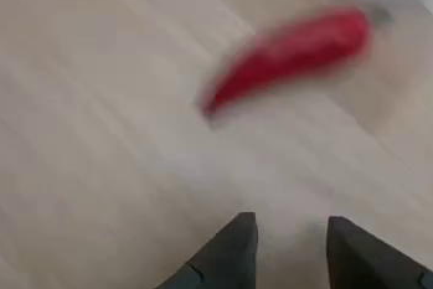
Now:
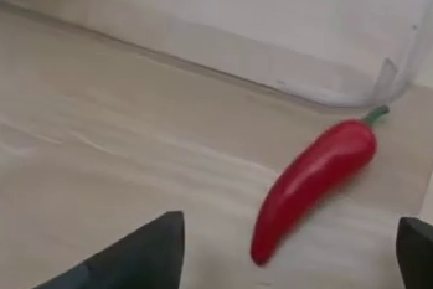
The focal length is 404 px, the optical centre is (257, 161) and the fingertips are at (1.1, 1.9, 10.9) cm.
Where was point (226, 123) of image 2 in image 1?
out of view
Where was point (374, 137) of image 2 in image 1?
[366, 36]
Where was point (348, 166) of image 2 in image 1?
[333, 55]
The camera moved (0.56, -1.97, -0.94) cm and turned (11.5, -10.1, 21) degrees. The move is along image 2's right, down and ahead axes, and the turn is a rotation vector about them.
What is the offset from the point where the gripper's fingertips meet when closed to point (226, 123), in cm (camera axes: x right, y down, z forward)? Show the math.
Same point in image 1: out of view, so can't triangulate
Depth by eye ~ 14.8 cm
Right of the camera = (x - centre x) * depth / focal length = (226 - 257) * 14.8 / 404 = -1.1 cm
Down from the camera = (y - centre y) * depth / focal length = (123 - 161) * 14.8 / 404 = -1.4 cm
Offset = (right, down, depth) - fingertips = (-1.1, -1.4, 14.8) - (1.1, 1.9, 10.9) = (-2.2, -3.3, 3.9) cm
Between the fingers? no
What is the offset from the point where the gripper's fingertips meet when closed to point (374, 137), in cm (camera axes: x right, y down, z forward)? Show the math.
Same point in image 1: (366, 36)
Lens distortion: small
Without the rotation = (366, 36) rotated by (-11.5, 10.1, -21) degrees = (399, 72)
Parallax in y = 72 - 137 = -65 px
Pixels from centre = 72 - 161 = -89 px
Depth = (focal length * move down - pixels from centre * move ahead) / parallax = (404 * (-1.97) - (-89) * (-0.94)) / (-65) = (-795.88 - 83.66) / (-65) = -879.54 / (-65) = 13.5 cm
Right of the camera = (x - centre x) * depth / focal length = (374 - 257) * 13.5 / 404 = 3.9 cm
Down from the camera = (y - centre y) * depth / focal length = (137 - 161) * 13.5 / 404 = -0.8 cm
Offset = (right, down, depth) - fingertips = (3.9, -0.8, 13.5) - (1.1, 1.9, 10.9) = (2.8, -2.7, 2.6) cm
Between the fingers? no
